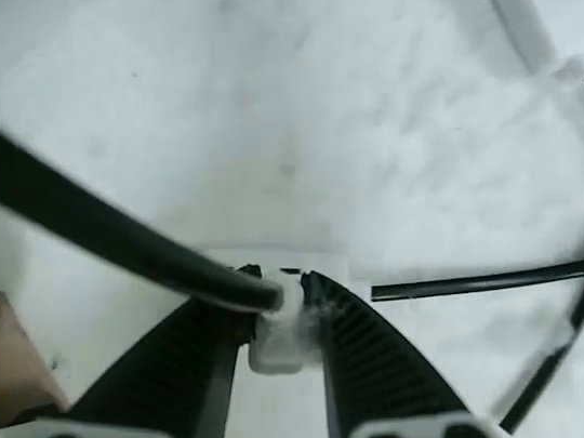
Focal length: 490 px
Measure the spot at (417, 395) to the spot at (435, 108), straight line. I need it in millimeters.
About 126 millimeters.
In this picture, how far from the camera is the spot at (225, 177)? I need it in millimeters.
About 188 millimeters.
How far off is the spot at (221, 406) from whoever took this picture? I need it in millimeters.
About 105 millimeters.
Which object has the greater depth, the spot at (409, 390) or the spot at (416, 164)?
The spot at (416, 164).
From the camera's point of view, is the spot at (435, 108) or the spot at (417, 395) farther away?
The spot at (435, 108).
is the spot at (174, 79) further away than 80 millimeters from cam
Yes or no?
Yes.
